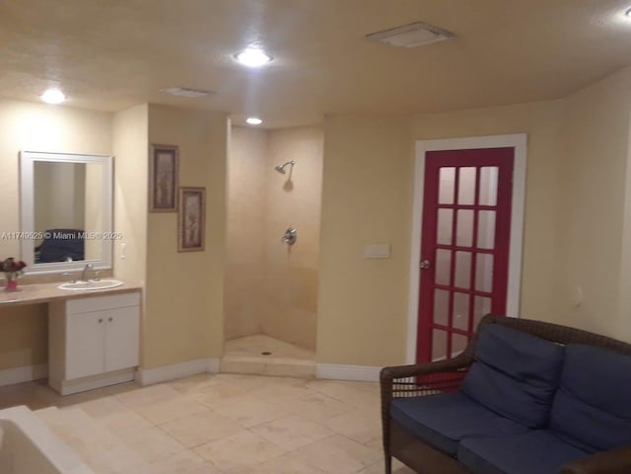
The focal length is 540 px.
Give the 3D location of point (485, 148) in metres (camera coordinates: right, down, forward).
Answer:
(1.28, -0.66, 4.07)

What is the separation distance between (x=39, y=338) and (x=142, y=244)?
46.6 inches

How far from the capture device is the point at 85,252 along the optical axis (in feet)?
15.3

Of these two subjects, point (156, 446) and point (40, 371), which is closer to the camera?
point (156, 446)

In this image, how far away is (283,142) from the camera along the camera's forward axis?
5719 mm

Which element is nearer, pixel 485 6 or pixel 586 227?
pixel 485 6

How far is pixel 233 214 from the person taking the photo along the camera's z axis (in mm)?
5695

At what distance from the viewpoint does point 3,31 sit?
2.43 m

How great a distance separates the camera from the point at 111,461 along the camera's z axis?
313 centimetres

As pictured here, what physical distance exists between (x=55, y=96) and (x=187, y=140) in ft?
3.38

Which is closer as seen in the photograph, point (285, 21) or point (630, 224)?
point (285, 21)

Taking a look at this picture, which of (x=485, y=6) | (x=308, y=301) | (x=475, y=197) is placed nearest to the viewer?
(x=485, y=6)

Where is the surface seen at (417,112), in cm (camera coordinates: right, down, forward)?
(82, -100, 434)

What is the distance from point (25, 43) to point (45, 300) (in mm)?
1966

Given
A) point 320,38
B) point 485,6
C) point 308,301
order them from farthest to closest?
point 308,301 > point 320,38 > point 485,6

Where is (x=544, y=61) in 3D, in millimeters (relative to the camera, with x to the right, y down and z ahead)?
(1155, -881, 2727)

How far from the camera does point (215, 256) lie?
4.76 m

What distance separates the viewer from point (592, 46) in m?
2.44

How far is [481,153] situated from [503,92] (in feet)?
2.20

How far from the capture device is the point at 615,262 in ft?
9.29

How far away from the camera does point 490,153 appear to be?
405 centimetres

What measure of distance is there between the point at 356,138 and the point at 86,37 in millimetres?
2495

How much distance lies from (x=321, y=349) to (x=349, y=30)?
3058 millimetres
